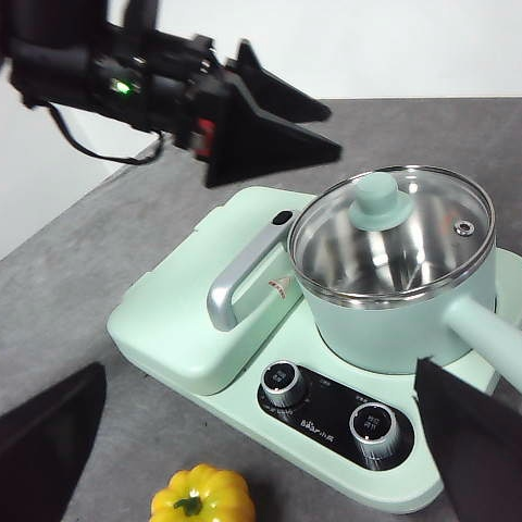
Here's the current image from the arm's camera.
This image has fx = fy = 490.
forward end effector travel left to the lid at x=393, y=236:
9.5 in
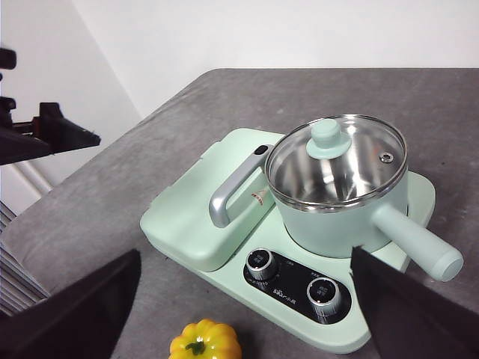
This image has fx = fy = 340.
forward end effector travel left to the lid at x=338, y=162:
9.5 in
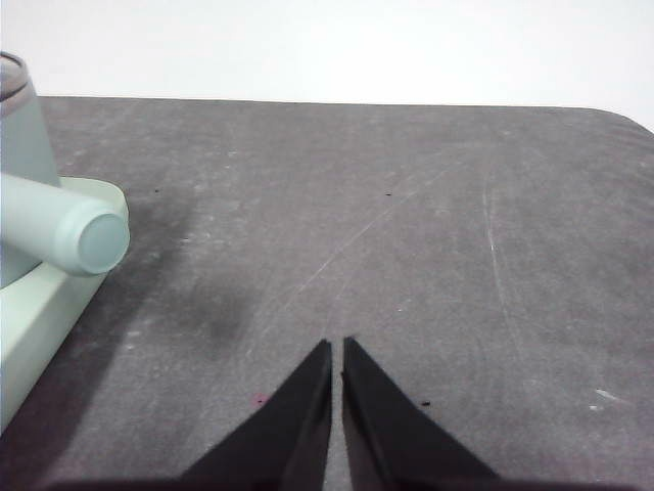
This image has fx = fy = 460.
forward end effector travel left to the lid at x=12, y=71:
6.4 in
